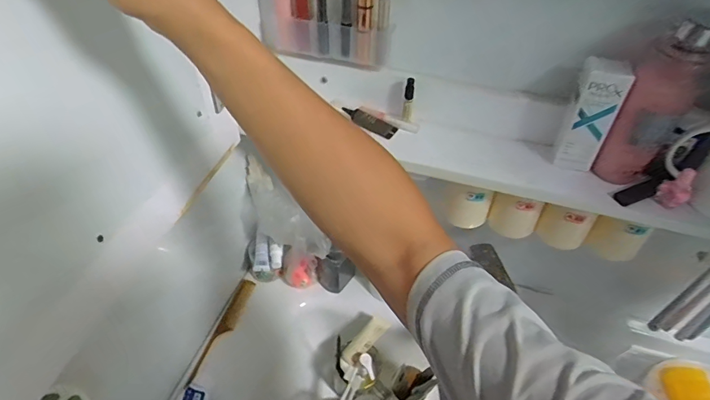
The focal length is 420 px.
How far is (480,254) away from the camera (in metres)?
0.655

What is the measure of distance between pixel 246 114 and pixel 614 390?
10.52 inches

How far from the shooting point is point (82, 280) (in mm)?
350

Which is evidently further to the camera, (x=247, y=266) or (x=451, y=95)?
(x=247, y=266)

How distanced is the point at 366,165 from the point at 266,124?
72mm

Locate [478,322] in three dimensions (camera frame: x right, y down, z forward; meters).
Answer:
(0.075, 0.075, 0.258)

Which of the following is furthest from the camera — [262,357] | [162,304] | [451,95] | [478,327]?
[262,357]

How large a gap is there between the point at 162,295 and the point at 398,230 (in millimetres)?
458

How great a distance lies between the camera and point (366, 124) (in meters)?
0.563

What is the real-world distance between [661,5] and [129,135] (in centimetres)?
48.0

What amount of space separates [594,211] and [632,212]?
0.037m

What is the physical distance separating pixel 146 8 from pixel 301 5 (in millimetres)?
324

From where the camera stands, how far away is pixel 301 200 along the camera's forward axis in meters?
0.310

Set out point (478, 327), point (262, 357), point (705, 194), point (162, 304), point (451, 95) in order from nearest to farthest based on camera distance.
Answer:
point (478, 327)
point (705, 194)
point (451, 95)
point (162, 304)
point (262, 357)

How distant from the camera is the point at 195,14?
236mm

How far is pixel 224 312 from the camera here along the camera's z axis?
73.7 centimetres

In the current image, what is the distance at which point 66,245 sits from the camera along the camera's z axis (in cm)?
33.1

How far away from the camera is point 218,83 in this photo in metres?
0.265

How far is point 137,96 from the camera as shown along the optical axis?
0.376 meters

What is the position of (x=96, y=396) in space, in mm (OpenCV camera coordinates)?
(-342, 260, 563)

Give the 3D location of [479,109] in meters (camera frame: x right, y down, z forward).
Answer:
(0.163, -0.118, 0.554)

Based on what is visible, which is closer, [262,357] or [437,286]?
[437,286]

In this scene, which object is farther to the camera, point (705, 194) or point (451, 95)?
point (451, 95)
